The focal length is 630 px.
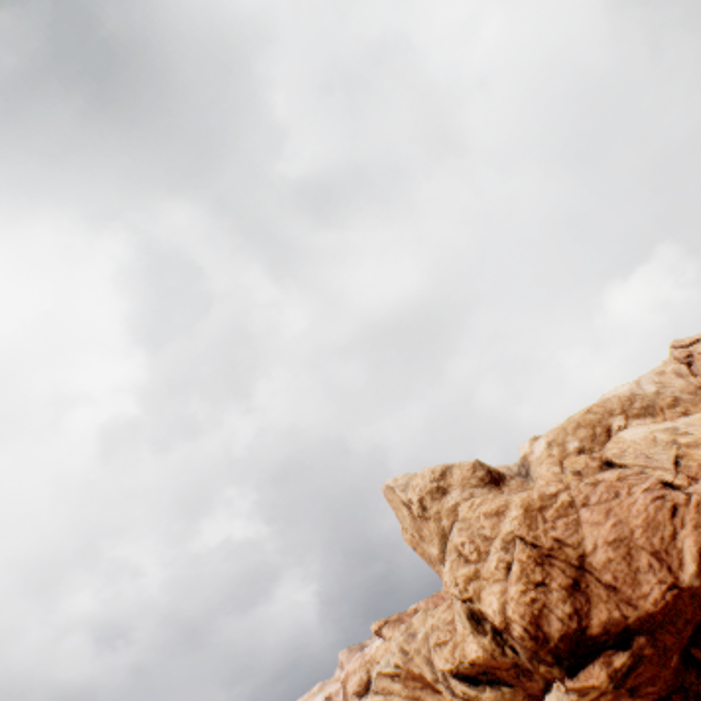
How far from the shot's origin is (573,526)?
4905 cm

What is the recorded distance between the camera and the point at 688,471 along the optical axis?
52.5 metres

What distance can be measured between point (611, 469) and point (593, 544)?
30.4 feet

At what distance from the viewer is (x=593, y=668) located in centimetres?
4717

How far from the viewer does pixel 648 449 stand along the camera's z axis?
55378 mm

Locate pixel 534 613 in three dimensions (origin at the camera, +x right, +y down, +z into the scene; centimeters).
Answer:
(1449, 2034, 4804)

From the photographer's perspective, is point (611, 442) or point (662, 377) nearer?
point (611, 442)

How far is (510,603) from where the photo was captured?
161 ft

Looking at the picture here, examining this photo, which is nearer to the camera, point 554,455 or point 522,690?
point 554,455

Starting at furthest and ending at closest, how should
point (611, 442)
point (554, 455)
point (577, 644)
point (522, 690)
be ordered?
point (522, 690) → point (554, 455) → point (611, 442) → point (577, 644)

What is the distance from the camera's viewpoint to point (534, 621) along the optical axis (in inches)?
1886

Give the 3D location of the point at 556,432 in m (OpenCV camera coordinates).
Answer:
(21.78, 8.60, 64.32)

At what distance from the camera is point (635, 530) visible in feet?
154

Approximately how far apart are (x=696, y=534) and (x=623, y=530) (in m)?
5.12

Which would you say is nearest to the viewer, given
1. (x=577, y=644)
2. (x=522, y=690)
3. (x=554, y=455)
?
(x=577, y=644)

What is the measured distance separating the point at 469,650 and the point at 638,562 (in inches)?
1147

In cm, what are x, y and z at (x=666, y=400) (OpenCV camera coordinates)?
(3316, 532, 6332)

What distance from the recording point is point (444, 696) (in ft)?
259

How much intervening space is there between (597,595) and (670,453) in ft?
50.9

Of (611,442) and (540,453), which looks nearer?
(611,442)

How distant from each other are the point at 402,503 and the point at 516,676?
868 inches

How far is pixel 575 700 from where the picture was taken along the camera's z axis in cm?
5039

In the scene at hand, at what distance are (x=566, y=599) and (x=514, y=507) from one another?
777 cm
